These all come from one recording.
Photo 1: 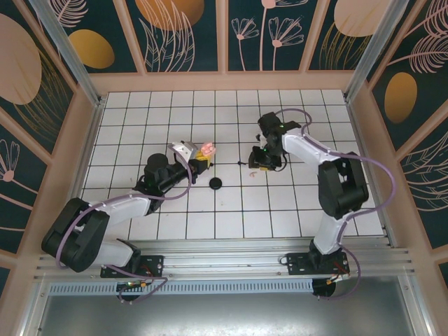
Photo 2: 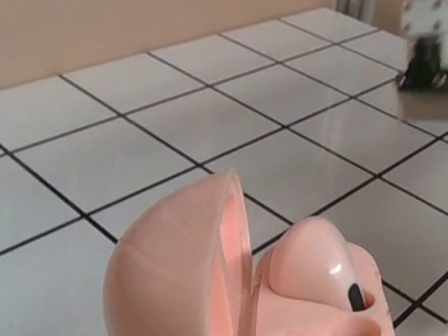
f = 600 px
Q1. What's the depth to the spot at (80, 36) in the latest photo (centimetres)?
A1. 59.3

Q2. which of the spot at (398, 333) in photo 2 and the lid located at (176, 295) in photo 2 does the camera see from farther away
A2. spot at (398, 333) in photo 2

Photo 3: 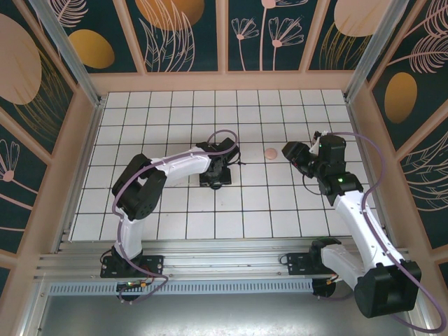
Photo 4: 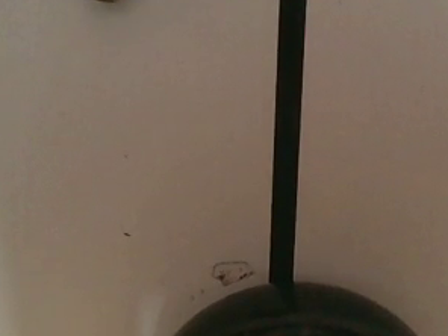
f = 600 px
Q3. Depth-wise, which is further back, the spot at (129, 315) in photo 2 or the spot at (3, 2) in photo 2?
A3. spot at (3, 2) in photo 2

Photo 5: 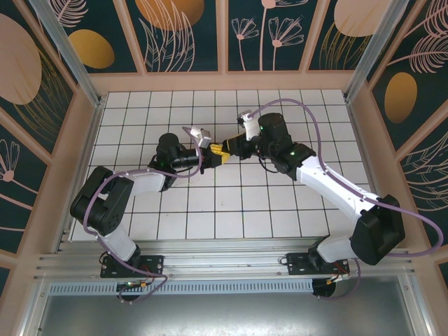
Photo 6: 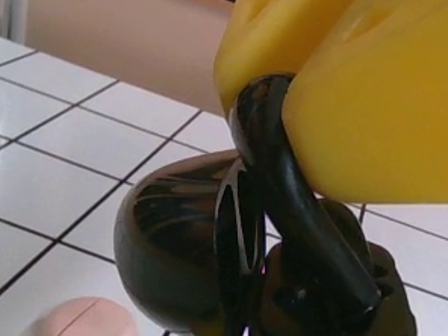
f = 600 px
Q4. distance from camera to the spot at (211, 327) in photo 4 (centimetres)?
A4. 8.5

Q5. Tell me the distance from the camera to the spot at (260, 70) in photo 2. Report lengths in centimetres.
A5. 62.9

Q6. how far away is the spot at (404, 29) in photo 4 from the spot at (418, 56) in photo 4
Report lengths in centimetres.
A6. 0.5

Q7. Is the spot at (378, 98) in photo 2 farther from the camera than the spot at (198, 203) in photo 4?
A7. Yes

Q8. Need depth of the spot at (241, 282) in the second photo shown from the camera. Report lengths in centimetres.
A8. 9.0

